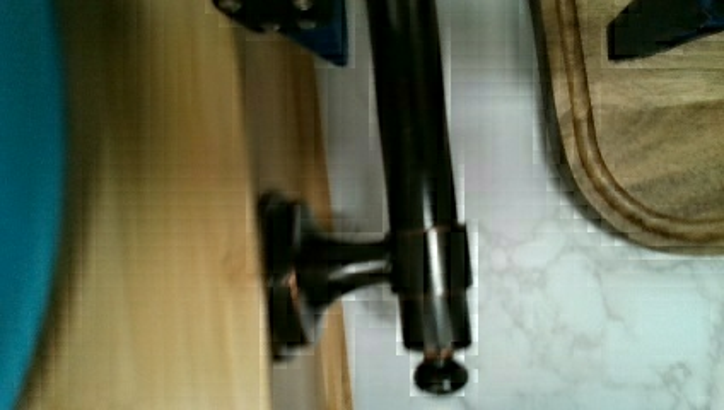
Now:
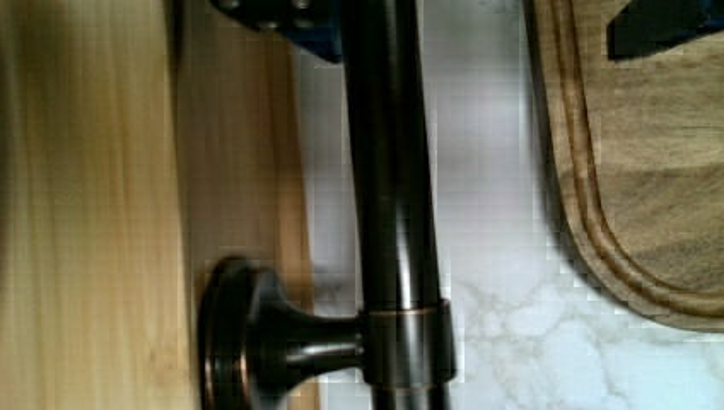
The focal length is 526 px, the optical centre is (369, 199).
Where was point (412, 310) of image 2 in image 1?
[434, 228]
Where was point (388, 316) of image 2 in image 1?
[413, 236]
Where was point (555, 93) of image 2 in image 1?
[553, 40]
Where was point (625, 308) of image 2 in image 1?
[622, 238]
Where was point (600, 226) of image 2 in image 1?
[596, 162]
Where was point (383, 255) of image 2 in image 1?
[407, 182]
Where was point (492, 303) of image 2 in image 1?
[499, 240]
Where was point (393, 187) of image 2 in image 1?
[414, 121]
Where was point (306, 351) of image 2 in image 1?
[343, 270]
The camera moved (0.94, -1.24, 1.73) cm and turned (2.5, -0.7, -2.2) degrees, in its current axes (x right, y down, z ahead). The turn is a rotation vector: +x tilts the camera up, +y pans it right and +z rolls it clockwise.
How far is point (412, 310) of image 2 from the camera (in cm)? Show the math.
Same point in image 1: (434, 228)
Lens distortion: small
With the camera's turn undone = (434, 228) rotated by (-2.5, 0.7, 2.2) degrees = (439, 254)
Disparity in y = 254 − 310 = -56 px
Pixels from centre = 254 − 199 = 55 px
Depth = (focal length × move down − pixels from centre × move ahead) / disparity = (526 × (-1.24) − 55 × 1.73) / (-56) = (-652.24 − 95.15) / (-56) = -747.39 / (-56) = 13.3 cm
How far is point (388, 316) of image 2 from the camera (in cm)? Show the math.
Same point in image 1: (413, 236)
Lens distortion: small
With the camera's turn undone = (413, 236) rotated by (-2.5, 0.7, 2.2) degrees = (418, 261)
Disparity in y = 261 − 316 = -55 px
Pixels from centre = 261 − 199 = 62 px
Depth = (focal length × move down − pixels from centre × move ahead) / disparity = (526 × (-1.24) − 62 × 1.73) / (-55) = (-652.24 − 107.26) / (-55) = -759.5 / (-55) = 13.8 cm
